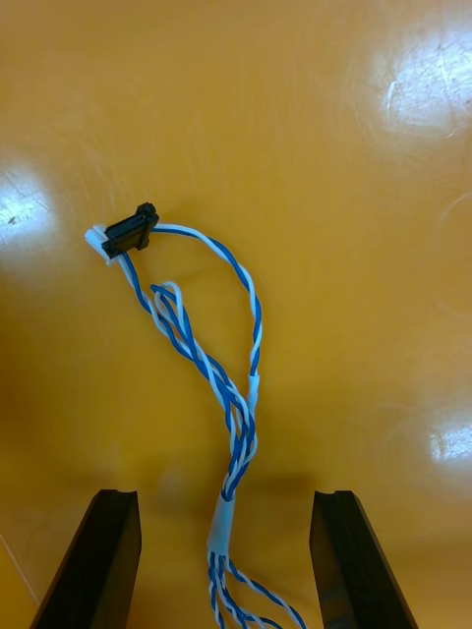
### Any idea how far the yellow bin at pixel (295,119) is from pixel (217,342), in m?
Approximately 0.055 m

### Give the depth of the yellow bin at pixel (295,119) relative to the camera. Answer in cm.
Approximately 8.4 cm

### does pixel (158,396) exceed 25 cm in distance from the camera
No

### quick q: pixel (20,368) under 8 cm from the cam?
No

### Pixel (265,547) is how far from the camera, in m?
Approximately 0.119 m

